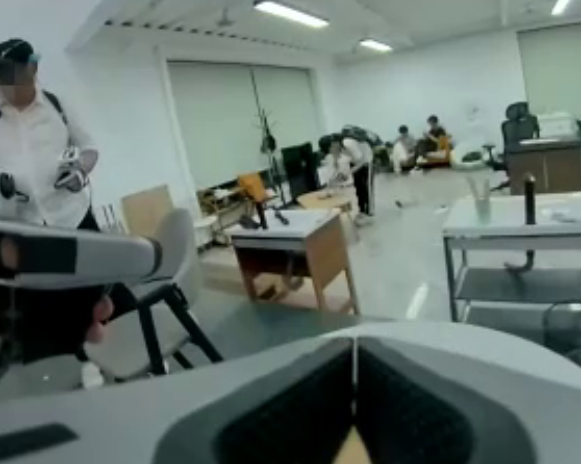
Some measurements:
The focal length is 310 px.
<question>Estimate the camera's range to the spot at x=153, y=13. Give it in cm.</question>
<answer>285</answer>
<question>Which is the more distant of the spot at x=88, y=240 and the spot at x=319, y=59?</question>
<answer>spot at x=319, y=59</answer>
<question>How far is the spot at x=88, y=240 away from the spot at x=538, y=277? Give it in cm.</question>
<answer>160</answer>
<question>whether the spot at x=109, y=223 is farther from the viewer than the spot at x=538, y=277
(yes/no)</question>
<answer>Yes.</answer>
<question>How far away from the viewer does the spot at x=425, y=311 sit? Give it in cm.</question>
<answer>188</answer>
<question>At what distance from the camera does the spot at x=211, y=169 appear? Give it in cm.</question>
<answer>428</answer>
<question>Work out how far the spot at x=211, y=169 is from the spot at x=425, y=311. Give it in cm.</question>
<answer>337</answer>
